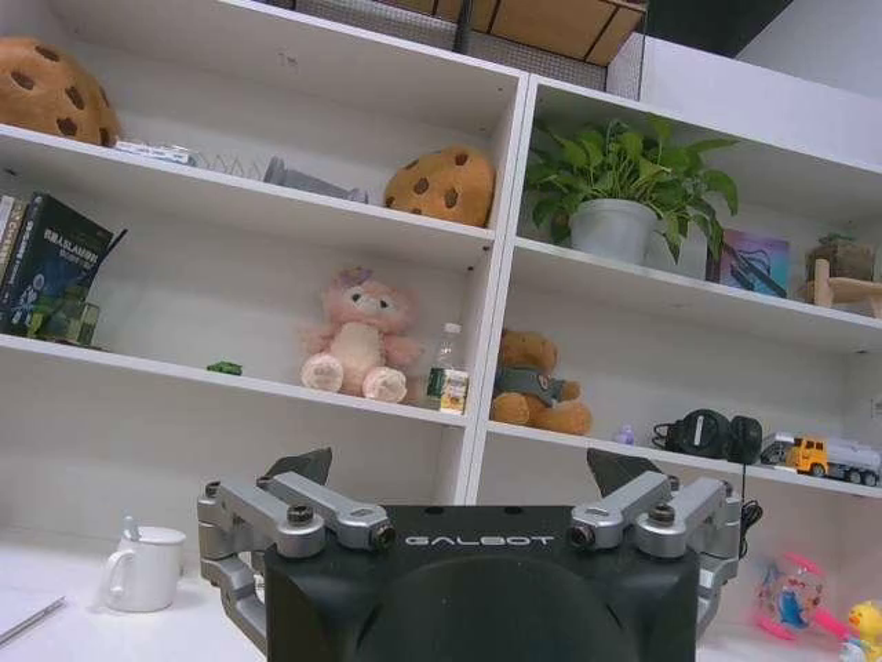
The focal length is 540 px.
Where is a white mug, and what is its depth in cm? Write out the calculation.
Location: (142, 566)
Endpoints: (108, 560), (179, 577)
Size in pixels = √((179 - 108)² + (577 - 560)²) = 73 px
Real size ≈ 10.1 cm
Distance = focal length · real size / size in pixels = 540 · 10.1 / 73 = 74.7 cm
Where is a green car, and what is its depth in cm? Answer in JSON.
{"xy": [223, 367], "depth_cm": 95.5}
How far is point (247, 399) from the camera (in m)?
1.117
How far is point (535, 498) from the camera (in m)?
1.182
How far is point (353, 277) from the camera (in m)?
1.106
